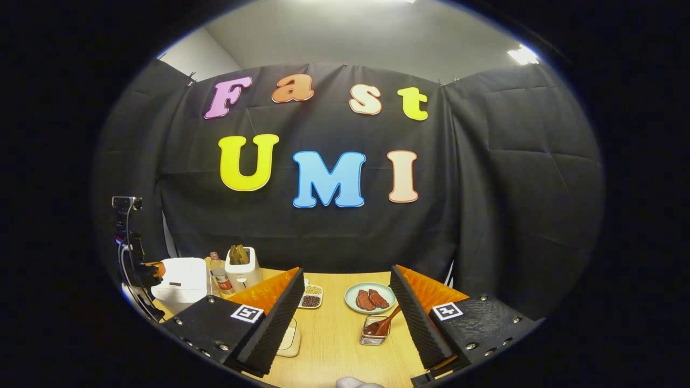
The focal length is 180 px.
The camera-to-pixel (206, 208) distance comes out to 70.5 centimetres.
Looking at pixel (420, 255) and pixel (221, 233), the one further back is pixel (420, 255).
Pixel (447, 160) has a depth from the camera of 87.9 centimetres.
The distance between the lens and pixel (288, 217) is 79.7 centimetres.
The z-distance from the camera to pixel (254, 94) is 70.6 centimetres.
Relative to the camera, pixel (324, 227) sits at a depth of 82.9 centimetres.
